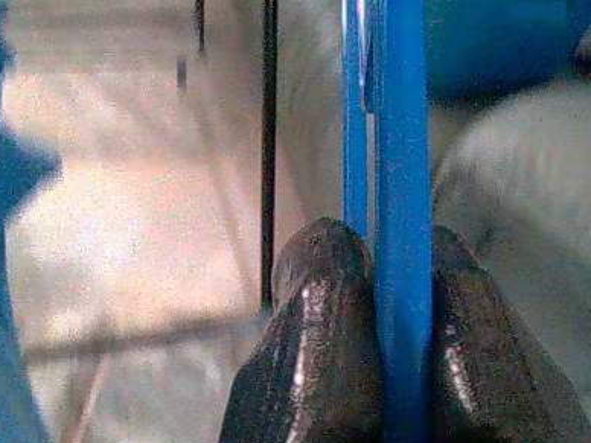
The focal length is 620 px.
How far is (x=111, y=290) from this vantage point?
3.054 feet

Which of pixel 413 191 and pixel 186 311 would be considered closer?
pixel 413 191

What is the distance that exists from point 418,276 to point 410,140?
0.051 feet

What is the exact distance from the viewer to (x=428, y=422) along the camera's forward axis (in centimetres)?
6.5

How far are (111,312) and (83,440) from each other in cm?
18.4

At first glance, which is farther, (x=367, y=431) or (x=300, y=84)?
(x=300, y=84)

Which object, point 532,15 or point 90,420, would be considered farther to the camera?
point 90,420

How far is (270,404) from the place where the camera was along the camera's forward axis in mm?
59

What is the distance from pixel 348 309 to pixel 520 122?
426mm

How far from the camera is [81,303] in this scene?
2.985 ft

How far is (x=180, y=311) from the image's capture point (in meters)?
0.926

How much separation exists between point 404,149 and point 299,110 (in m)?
0.702

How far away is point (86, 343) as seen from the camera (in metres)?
0.877

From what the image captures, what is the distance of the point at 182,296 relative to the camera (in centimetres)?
94.2

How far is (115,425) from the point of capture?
0.819m

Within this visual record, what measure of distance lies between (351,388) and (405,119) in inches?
1.22

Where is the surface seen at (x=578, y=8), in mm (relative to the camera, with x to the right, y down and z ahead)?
(238, -180, 516)

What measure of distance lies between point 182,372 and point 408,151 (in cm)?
85.0

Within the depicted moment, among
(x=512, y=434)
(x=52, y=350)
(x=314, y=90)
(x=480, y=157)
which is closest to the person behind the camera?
(x=512, y=434)

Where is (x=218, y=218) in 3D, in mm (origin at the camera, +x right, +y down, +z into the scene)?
(-127, -4, 1041)

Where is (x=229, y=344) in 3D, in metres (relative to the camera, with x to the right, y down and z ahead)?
(-0.096, 0.180, 0.906)

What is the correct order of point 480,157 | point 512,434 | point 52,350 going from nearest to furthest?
point 512,434 < point 480,157 < point 52,350

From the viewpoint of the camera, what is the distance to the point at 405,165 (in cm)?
7.0
